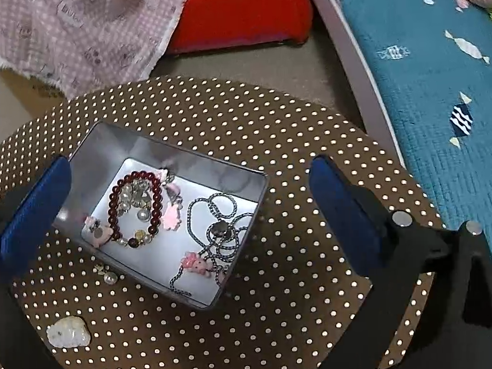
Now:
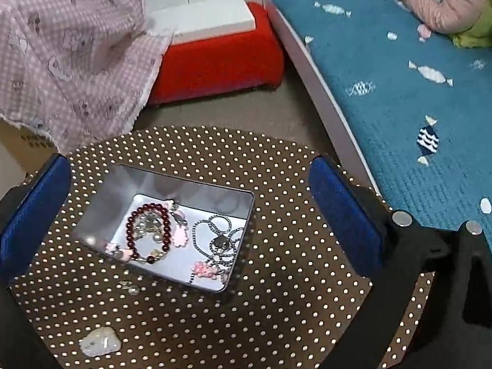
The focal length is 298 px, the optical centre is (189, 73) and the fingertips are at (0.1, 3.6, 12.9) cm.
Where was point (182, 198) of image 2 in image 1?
[179, 167]
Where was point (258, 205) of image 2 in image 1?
[272, 184]
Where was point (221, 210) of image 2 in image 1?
[227, 187]
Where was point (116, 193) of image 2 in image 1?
[100, 157]
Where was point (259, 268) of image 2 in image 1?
[264, 266]
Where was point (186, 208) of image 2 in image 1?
[184, 180]
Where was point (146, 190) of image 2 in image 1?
[138, 155]
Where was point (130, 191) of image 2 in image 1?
[118, 157]
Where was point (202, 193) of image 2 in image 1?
[205, 164]
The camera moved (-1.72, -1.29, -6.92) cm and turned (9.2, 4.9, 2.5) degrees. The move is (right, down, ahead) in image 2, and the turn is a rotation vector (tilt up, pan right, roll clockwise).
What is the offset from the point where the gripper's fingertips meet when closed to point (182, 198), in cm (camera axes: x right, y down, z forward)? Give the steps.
Same point in image 1: (179, 167)
Lens distortion: too large to triangulate
Estimated depth ≈ 28.7 cm
Right of the camera ≈ -0.7 cm
Down from the camera ≈ 12.8 cm
From the fingertips = (right, down, depth) - fingertips = (-0.7, 12.8, 28.7) - (0.1, 3.6, 12.9) = (-0.8, 9.2, 15.8) cm
Between the fingers? no
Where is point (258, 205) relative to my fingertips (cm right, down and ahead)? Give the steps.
Same point in image 1: (272, 184)
Lens distortion: too large to triangulate
Estimated depth ≈ 28.6 cm
Right of the camera ≈ 7.3 cm
Down from the camera ≈ 13.8 cm
From the fingertips = (right, down, depth) - fingertips = (7.3, 13.8, 28.6) - (0.1, 3.6, 12.9) = (7.2, 10.2, 15.7) cm
Between the fingers? no
